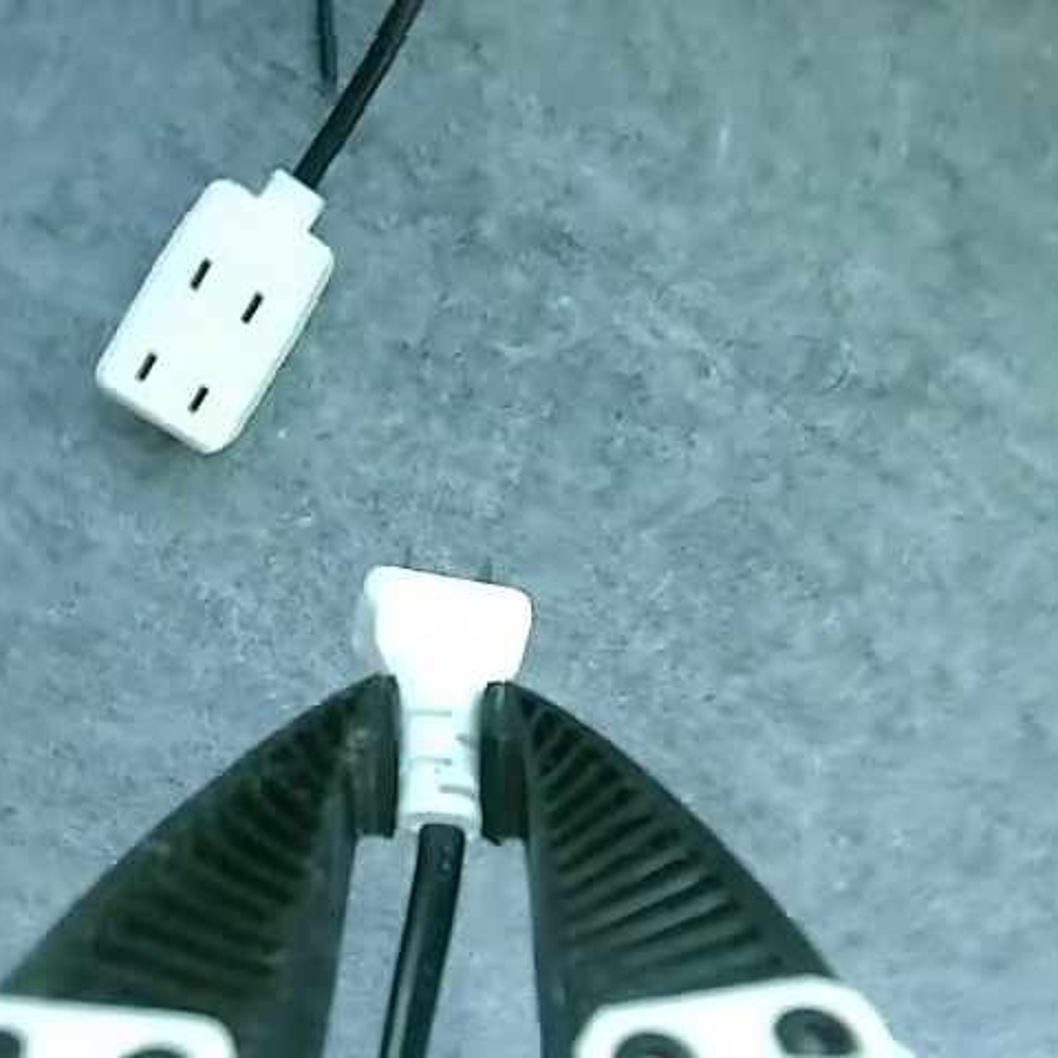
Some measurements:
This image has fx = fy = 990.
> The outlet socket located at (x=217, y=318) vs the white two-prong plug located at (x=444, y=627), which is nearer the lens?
The white two-prong plug.
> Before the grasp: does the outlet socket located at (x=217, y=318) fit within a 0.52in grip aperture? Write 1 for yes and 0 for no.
0
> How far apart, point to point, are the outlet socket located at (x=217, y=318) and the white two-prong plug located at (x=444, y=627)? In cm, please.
Roughly 10.2cm in a straight line.
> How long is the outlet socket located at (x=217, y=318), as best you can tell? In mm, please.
Looks like 58mm.
